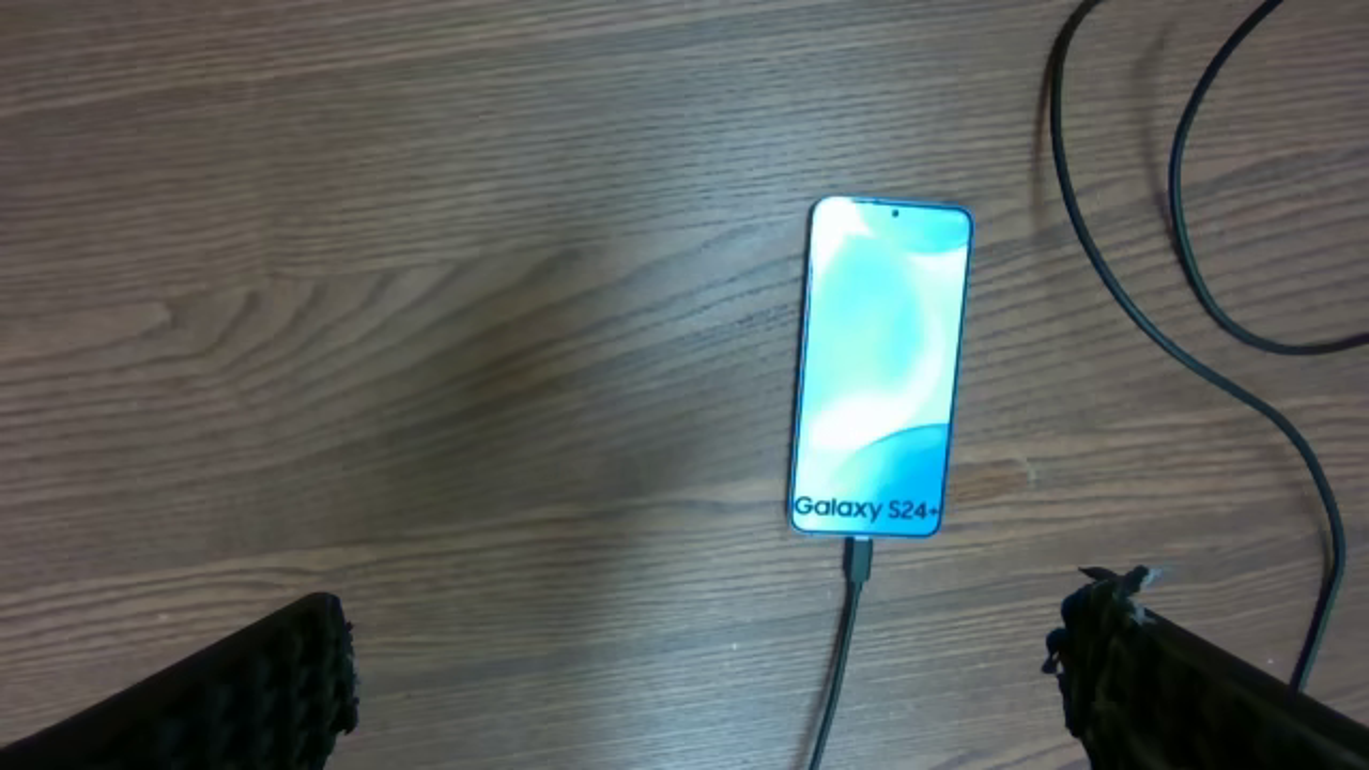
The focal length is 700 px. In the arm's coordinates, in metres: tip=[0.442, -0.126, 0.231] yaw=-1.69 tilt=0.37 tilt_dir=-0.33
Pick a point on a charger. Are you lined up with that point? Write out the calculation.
Charger: pixel (854, 567)
Spot straight below the gripper: (643, 408)
Offset right in the image ≈ 0.103 m
Offset up in the image ≈ -0.078 m
Image right, in the arm's axes = (cos(yaw), sin(yaw)) = (cos(-1.69), sin(-1.69)) = (-0.119, -0.993)
Image up, in the arm's axes = (-sin(yaw), cos(yaw)) = (0.993, -0.119)
Move = offset right · image right + offset up · image up = 0.103 · (-0.119, -0.993) + (-0.078) · (0.993, -0.119) = (-0.090, -0.093) m
Goal = tip + move = (0.442, -0.126) + (-0.090, -0.093) = (0.352, -0.219) m
Length of the move = √((-0.090)² + (-0.093)²) = 0.129 m
Lined up (within 0.02 m)? 0.129 ≥ 0.02, so no
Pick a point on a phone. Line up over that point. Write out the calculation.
Phone: pixel (880, 364)
Spot straight below the gripper: (643, 408)
Offset right in the image ≈ 0.110 m
Offset up in the image ≈ 0.021 m
Image right, in the arm's axes = (cos(yaw), sin(yaw)) = (cos(-1.69), sin(-1.69)) = (-0.119, -0.993)
Image up, in the arm's axes = (-sin(yaw), cos(yaw)) = (0.993, -0.119)
Move = offset right · image right + offset up · image up = 0.110 · (-0.119, -0.993) + 0.021 · (0.993, -0.119) = (0.008, -0.112) m
Goal = tip + move = (0.442, -0.126) + (0.008, -0.112) = (0.450, -0.238) m
Length of the move = √(0.008² + (-0.112)²) = 0.112 m
Already lined up (within 0.02 m)? 0.112 ≥ 0.02, so no
